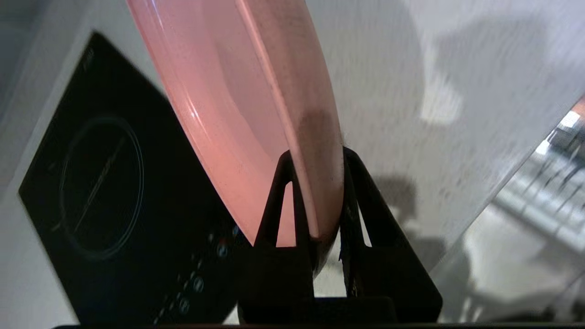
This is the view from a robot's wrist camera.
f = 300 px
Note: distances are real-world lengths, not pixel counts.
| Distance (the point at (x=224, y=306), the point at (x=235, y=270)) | 1.4 inches. |
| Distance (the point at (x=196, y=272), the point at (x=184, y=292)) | 1.0 inches. |
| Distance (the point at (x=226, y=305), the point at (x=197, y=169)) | 5.5 inches. |
